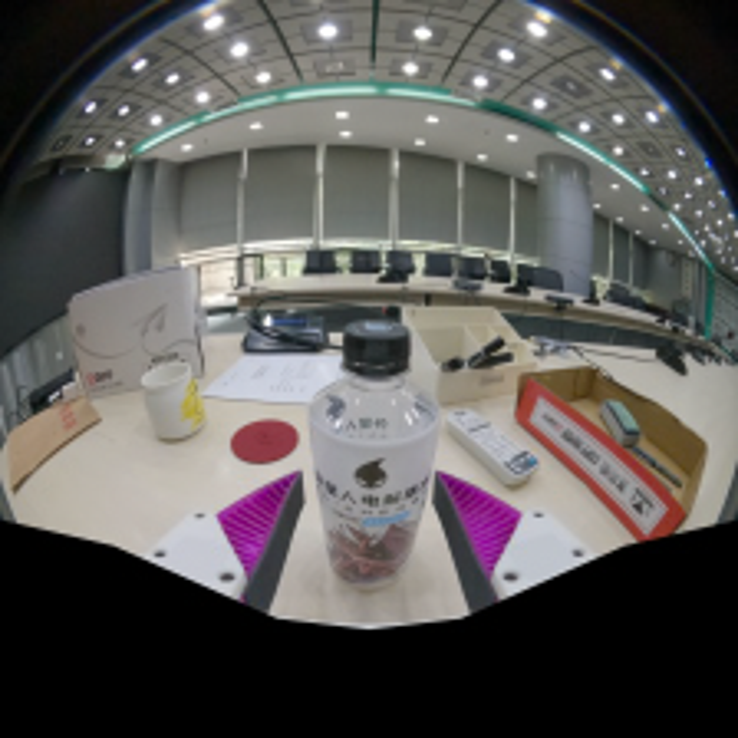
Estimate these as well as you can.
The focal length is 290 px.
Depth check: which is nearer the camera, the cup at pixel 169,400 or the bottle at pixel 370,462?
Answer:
The bottle
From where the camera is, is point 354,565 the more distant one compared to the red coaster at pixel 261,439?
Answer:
No
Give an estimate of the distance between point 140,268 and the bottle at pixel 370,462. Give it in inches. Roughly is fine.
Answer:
195 in
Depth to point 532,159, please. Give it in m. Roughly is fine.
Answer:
3.45 m
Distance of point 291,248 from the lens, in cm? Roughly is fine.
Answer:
462 cm
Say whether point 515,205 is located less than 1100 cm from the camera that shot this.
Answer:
Yes
